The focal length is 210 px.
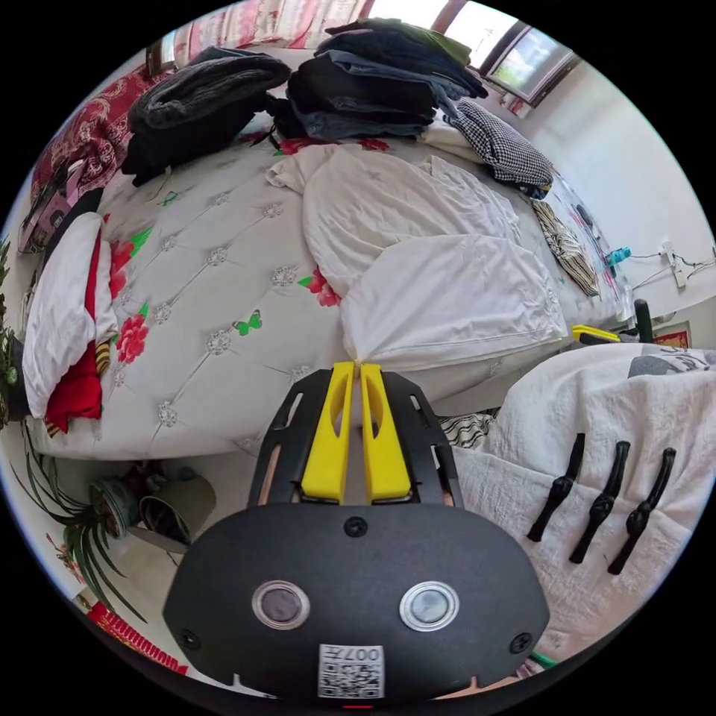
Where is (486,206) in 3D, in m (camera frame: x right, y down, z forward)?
(0.306, -0.378, 0.363)

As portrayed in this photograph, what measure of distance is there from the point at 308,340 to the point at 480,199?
528 millimetres

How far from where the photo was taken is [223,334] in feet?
0.775

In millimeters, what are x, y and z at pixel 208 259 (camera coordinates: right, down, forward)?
(-231, -159, 248)

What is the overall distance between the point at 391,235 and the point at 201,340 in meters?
0.321

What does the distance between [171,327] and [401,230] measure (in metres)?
0.387

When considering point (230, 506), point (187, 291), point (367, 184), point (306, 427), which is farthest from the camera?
point (230, 506)

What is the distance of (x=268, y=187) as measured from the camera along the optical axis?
0.285 m

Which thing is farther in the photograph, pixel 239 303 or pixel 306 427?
pixel 239 303

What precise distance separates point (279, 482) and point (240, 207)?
416 millimetres

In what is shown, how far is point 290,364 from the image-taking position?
0.246 metres

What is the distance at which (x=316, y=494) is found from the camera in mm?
60

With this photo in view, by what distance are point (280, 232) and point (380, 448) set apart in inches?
13.27

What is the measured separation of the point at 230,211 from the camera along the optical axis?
0.266 meters

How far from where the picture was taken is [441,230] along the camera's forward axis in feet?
1.055

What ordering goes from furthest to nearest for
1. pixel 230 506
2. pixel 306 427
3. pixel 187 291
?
1. pixel 230 506
2. pixel 187 291
3. pixel 306 427

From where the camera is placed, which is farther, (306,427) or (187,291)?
(187,291)

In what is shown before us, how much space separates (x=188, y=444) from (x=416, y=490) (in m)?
0.303

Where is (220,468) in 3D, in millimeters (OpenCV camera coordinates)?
(-733, 549, 879)

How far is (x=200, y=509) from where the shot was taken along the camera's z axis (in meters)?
0.659

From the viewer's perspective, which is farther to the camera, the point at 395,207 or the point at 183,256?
the point at 395,207

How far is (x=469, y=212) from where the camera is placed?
345 millimetres

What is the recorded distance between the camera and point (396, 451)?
73 mm
